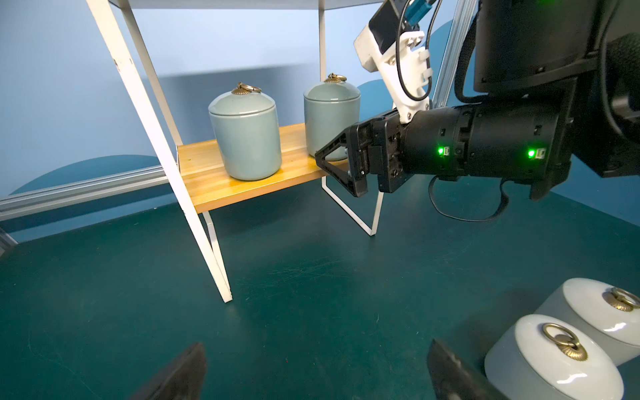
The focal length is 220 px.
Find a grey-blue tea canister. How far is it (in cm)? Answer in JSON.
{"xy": [243, 115], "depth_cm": 23.0}
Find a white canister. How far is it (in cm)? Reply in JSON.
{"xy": [534, 368], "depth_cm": 19.1}
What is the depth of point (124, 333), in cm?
29.5
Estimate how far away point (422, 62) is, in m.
0.19
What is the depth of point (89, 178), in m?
0.47
